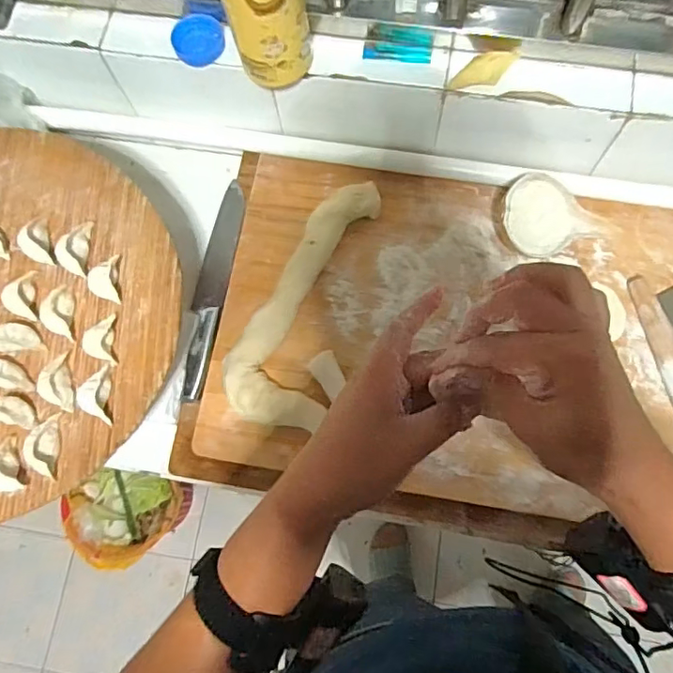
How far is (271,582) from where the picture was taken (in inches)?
11.45

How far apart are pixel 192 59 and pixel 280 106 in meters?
0.107

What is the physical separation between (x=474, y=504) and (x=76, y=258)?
19.84 inches

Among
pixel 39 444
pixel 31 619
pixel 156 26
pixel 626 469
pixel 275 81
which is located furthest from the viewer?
pixel 31 619

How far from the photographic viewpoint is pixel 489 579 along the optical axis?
1.214m

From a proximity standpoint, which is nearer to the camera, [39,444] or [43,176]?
[39,444]

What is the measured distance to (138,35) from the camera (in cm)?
63.8

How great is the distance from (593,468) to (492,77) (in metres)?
0.462

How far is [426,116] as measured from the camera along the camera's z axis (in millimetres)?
631

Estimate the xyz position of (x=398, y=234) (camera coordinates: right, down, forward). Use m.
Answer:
(0.079, -0.124, 0.669)

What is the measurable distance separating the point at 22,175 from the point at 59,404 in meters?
0.267

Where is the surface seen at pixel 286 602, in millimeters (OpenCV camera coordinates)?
(-27, 151, 300)

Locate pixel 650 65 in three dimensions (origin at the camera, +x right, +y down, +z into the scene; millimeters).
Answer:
(335, -285, 573)

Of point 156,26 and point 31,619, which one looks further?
point 31,619

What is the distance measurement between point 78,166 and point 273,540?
19.74 inches

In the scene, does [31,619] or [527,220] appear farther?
[31,619]

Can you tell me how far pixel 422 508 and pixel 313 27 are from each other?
1.805 feet

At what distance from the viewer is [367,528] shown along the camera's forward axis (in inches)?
49.92

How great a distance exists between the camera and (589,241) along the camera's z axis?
646 millimetres

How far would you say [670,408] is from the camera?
594 millimetres

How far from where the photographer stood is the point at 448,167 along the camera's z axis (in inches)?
26.60

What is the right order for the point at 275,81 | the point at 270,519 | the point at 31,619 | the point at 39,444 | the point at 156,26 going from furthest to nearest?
the point at 31,619 > the point at 156,26 > the point at 275,81 > the point at 39,444 > the point at 270,519

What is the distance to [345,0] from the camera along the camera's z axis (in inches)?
22.76
